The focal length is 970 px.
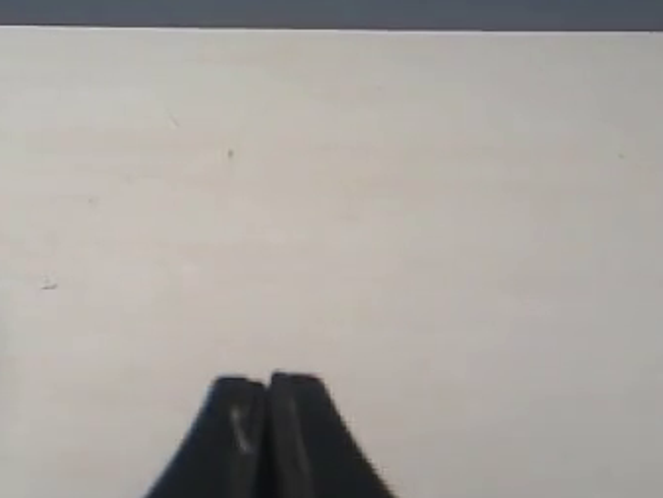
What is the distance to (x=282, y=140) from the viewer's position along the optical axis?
1.628 feet

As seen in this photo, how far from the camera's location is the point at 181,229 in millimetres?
433

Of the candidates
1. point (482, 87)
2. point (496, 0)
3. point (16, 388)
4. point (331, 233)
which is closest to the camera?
point (16, 388)

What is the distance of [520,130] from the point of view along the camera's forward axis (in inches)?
20.02

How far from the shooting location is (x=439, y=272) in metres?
0.41

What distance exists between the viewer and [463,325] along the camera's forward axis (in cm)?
38.4

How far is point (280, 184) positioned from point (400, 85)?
0.405 ft

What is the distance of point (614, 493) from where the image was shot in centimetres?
32.3

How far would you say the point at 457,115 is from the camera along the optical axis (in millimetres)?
522

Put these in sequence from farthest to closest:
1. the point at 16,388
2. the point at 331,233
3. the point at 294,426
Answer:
the point at 331,233 → the point at 16,388 → the point at 294,426

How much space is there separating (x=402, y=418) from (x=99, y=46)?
34.8 cm

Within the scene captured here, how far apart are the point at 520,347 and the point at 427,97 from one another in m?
0.20

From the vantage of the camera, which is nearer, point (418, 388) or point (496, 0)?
point (418, 388)

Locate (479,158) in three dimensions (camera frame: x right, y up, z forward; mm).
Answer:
(73, 45, 485)

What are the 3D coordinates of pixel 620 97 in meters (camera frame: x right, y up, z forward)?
(0.158, 0.083, 0.539)

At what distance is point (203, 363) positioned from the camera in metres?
0.36

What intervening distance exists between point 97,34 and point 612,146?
0.32 meters

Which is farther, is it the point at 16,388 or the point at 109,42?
the point at 109,42

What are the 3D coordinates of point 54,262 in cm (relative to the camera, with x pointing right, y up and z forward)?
(-11.9, -0.6, 41.2)

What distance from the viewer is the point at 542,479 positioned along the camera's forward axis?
32.6cm

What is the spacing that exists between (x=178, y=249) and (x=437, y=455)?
0.15m

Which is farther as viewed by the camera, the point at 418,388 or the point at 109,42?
the point at 109,42

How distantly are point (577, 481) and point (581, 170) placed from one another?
0.19 meters
